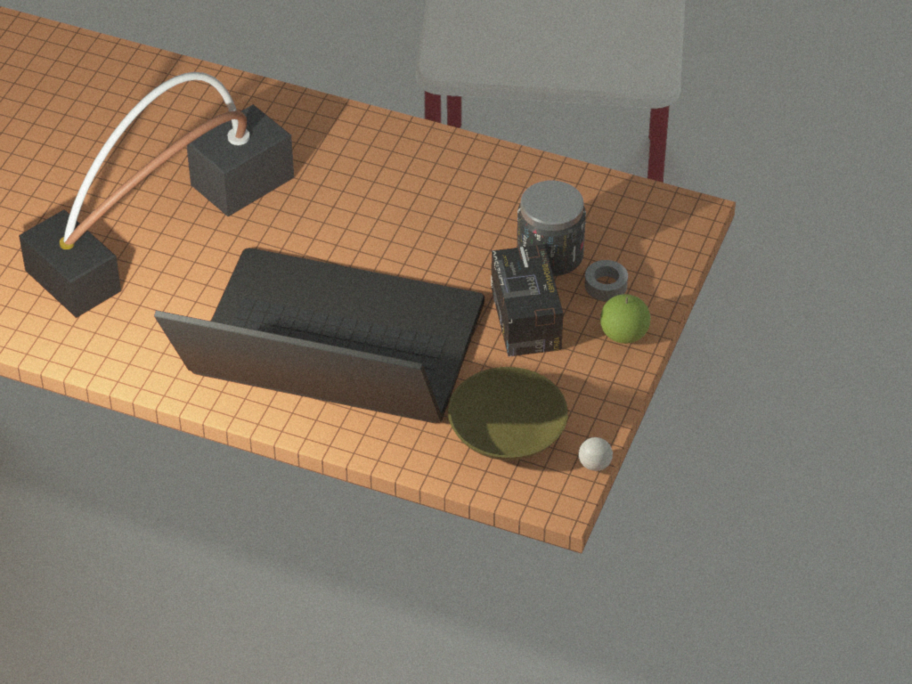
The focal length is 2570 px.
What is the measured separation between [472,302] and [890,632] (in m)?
1.18

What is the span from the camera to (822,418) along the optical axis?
434.6cm

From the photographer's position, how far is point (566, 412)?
10.029 feet

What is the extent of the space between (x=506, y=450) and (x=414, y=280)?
11.65 inches

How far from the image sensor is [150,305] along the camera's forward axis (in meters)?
3.23

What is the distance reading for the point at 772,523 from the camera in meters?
4.19

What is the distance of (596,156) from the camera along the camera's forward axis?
188.23 inches

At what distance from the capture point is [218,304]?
3212 mm

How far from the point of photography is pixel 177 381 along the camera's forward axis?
123.61 inches

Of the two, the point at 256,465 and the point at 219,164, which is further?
the point at 256,465

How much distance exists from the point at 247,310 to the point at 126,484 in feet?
3.67

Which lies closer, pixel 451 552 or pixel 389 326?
pixel 389 326

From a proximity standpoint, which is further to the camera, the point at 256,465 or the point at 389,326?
the point at 256,465

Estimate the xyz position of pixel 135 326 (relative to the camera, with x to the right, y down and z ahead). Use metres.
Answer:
(-0.400, -0.019, 3.202)

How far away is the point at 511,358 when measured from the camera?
10.384 feet

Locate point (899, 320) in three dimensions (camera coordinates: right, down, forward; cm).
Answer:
(77.8, -3.8, 449.9)

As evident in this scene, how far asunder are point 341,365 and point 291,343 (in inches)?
2.73
